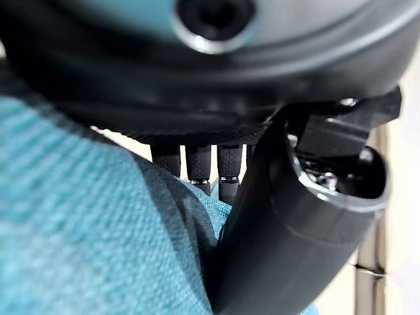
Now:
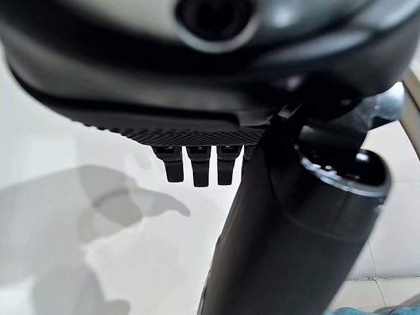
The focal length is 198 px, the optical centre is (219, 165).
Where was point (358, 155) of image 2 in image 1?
on the gripper
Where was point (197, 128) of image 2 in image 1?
on the gripper
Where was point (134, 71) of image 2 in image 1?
on the gripper
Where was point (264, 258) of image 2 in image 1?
on the gripper
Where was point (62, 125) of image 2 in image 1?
hidden
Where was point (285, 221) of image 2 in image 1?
on the gripper
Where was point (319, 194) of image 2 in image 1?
on the gripper
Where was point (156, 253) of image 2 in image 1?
hidden
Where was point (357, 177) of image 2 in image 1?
on the gripper
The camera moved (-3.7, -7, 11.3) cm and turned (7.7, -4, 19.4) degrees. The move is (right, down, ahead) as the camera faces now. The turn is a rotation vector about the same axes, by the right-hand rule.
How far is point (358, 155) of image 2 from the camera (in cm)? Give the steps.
Match in image 1: it moves with the camera, so can't triangulate
Depth by eye: about 5.9 cm
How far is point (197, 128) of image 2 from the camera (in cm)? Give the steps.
Match in image 1: it moves with the camera, so can't triangulate
Depth by eye: about 7.3 cm
